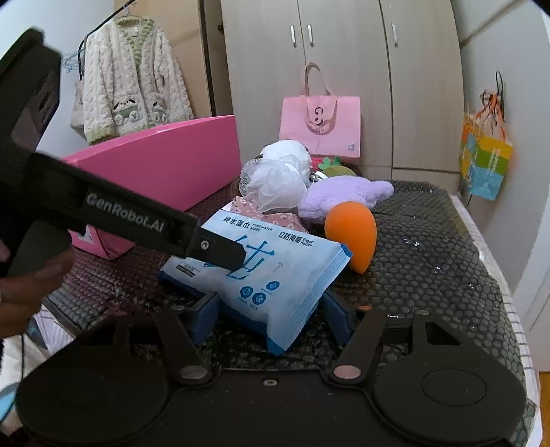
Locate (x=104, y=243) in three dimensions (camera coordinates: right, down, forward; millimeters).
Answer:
(-171, 18, 222)

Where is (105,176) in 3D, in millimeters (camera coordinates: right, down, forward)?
(-164, -48, 211)

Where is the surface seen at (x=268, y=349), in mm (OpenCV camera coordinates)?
(-3, 65, 125)

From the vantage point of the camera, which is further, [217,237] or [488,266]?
[488,266]

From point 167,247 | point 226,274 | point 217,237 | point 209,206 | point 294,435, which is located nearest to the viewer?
point 294,435

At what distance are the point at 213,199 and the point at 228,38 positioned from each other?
1.02 metres

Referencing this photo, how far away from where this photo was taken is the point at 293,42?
910mm

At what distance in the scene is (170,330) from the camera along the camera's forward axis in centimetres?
7.5

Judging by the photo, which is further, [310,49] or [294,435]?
[310,49]

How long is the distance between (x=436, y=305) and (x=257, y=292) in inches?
4.67

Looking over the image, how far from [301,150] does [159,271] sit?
0.22 m

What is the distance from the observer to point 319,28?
85.4 centimetres

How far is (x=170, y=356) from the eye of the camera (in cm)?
5.9

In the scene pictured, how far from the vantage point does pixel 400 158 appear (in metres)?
1.01

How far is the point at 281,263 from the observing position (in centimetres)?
14.8

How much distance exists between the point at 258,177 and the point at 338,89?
931 mm

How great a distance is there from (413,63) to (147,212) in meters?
1.17

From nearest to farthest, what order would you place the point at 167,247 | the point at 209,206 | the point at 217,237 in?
the point at 167,247 < the point at 217,237 < the point at 209,206

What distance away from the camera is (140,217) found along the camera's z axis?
9.3 cm

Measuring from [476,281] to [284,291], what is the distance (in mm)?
159

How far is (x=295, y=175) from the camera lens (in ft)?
0.77

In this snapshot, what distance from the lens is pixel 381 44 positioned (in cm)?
81.9

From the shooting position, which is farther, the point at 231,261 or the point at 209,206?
the point at 209,206
